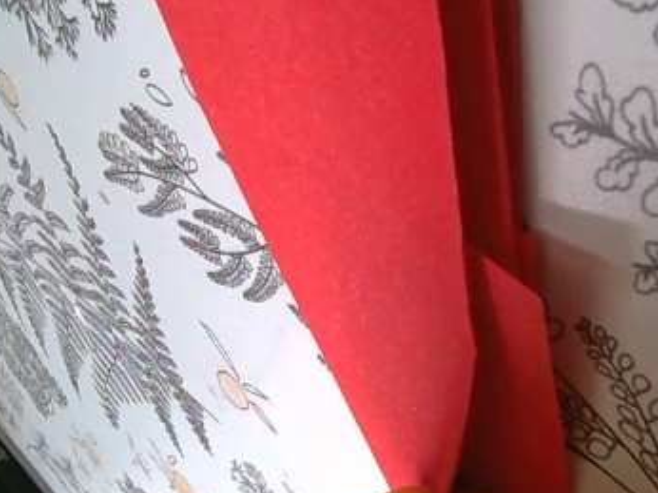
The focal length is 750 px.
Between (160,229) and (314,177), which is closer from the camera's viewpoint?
(314,177)

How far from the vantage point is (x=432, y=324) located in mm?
74

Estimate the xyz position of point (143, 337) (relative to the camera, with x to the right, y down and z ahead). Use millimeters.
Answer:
(-37, 18, 158)

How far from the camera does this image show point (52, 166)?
6.02 inches

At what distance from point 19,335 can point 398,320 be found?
20.8 centimetres

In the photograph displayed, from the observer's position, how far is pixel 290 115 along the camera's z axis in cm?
7.8

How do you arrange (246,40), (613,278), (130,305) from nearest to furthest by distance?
(613,278) → (246,40) → (130,305)

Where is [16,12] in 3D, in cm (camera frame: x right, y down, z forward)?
(-5.1, -3.9, 13.1)

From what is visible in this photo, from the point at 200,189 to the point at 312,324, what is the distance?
0.086 ft

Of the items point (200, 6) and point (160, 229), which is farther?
point (160, 229)

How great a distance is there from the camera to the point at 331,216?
0.262ft

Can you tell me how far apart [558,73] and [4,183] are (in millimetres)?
160

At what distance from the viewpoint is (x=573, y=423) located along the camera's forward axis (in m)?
0.069

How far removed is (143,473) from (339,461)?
0.117 metres

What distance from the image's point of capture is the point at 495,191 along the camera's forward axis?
6.1cm

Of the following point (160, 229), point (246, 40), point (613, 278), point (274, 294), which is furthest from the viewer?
point (160, 229)

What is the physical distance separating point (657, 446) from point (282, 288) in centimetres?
5.5

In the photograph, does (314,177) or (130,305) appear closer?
(314,177)

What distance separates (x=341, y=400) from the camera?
10.4 cm

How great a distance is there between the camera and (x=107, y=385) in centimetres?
20.0

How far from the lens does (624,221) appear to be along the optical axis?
0.054 metres

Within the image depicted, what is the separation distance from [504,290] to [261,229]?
0.131 feet

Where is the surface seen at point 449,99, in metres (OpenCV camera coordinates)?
(0.010, -0.012, 0.059)
